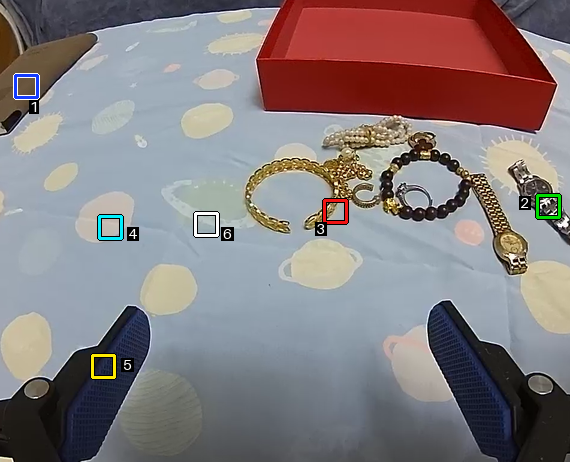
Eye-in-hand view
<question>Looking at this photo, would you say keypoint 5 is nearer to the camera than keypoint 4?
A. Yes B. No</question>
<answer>A</answer>
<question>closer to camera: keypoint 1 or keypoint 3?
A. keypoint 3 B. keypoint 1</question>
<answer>A</answer>
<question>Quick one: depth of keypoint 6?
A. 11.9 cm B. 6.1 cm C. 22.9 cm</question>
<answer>C</answer>
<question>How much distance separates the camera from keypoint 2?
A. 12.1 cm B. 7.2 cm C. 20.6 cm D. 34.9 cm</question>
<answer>C</answer>
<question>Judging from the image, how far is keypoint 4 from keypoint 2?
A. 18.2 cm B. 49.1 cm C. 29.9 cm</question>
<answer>C</answer>
